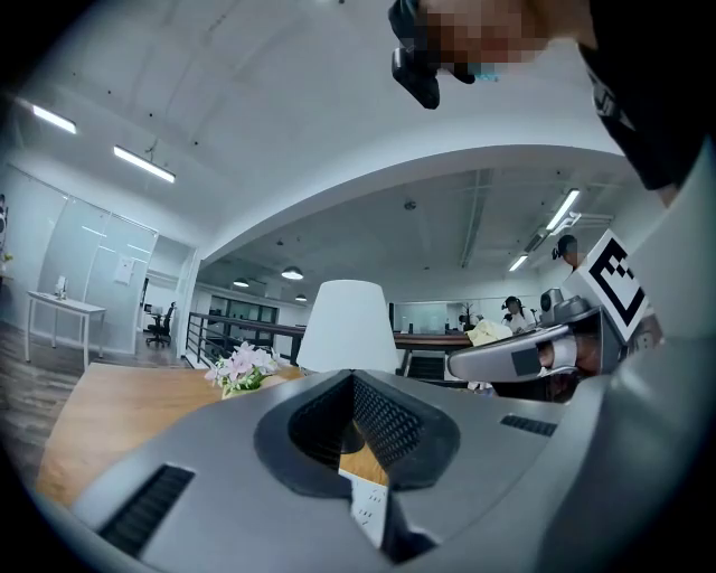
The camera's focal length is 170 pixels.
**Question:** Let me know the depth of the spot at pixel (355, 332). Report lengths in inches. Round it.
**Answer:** 11 in

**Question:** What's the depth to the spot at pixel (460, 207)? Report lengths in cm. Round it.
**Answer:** 278 cm

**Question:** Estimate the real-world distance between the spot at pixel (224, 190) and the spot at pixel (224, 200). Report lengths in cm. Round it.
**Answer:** 23 cm

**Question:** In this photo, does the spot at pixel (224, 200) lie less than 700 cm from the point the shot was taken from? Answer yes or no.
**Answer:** yes

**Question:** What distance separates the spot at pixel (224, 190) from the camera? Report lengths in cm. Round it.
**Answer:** 274 cm

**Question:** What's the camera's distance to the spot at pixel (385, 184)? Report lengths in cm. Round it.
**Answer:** 124 cm

